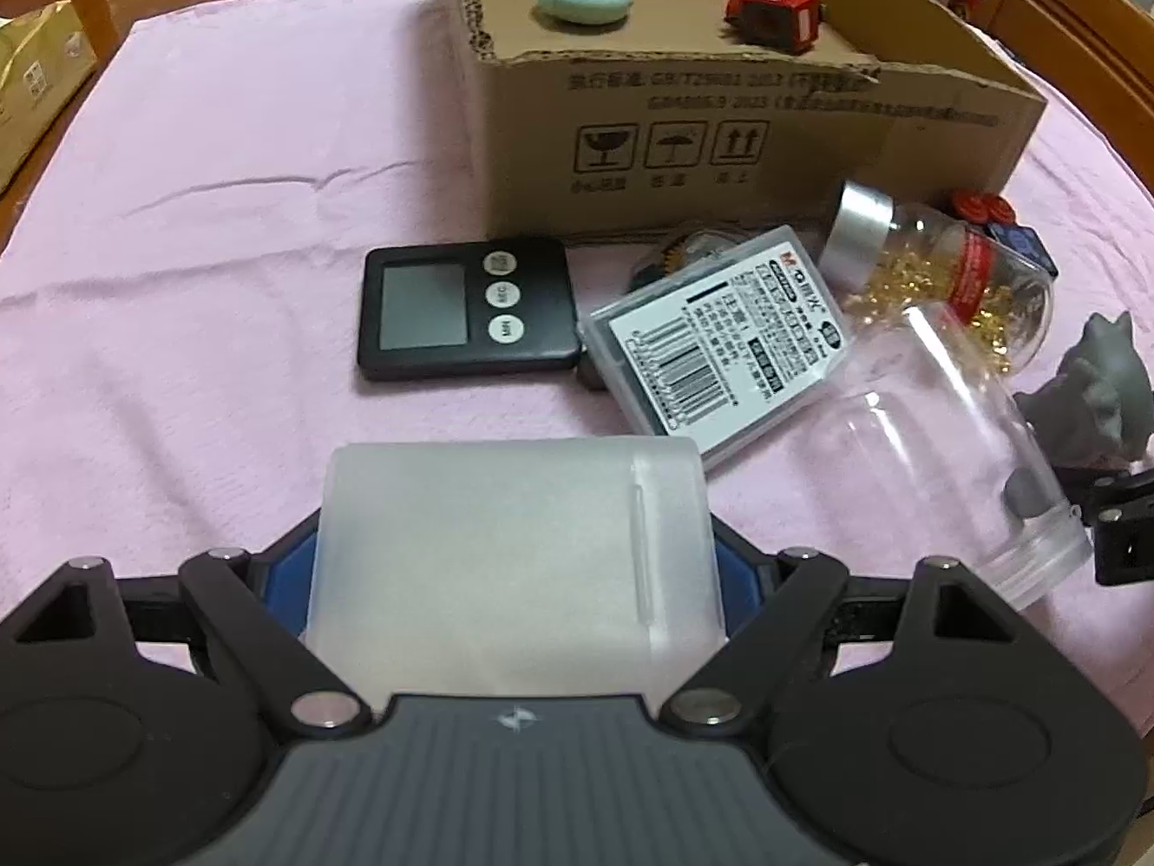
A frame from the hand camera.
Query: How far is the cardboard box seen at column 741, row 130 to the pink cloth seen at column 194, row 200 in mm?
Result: 216 millimeters
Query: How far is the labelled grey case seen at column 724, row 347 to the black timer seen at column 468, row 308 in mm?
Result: 79 millimeters
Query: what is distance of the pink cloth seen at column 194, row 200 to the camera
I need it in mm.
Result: 242 millimeters
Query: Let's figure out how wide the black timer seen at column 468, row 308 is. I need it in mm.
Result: 69 millimeters
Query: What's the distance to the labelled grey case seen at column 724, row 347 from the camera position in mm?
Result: 182 millimeters
